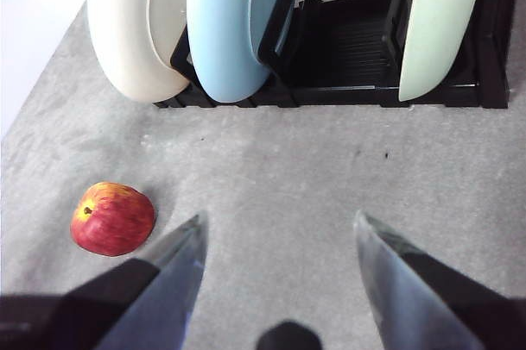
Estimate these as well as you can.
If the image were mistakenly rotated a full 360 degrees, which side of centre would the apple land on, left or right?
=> Left.
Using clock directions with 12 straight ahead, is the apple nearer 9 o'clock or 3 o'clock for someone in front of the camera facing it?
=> 3 o'clock.
